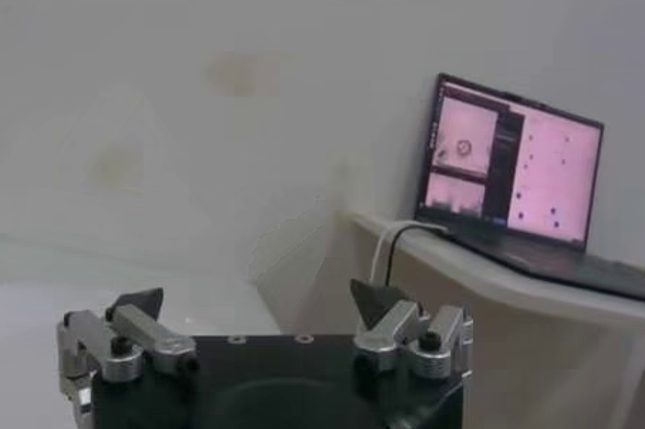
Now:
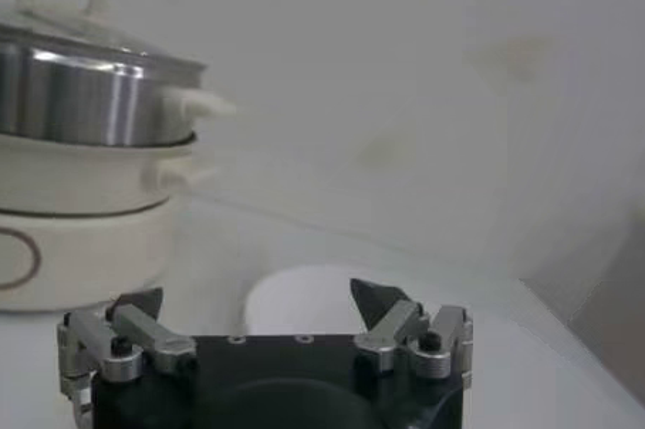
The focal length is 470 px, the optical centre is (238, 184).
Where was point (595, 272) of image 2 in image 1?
[312, 269]
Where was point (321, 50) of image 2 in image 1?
[43, 56]
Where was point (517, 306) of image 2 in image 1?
[237, 308]
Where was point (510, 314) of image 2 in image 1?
[226, 317]
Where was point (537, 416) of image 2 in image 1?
hidden
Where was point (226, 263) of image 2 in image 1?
out of view
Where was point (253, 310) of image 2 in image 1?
out of view
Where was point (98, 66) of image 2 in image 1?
out of view
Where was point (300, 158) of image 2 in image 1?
[26, 172]
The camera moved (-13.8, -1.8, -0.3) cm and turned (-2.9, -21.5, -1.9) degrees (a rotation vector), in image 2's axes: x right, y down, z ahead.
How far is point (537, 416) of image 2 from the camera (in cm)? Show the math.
Match in image 1: hidden, so can't triangulate
Estimated depth: about 38.5 cm
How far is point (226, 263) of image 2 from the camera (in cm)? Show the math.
Match in image 1: out of view, so can't triangulate
Estimated depth: about 56.5 cm
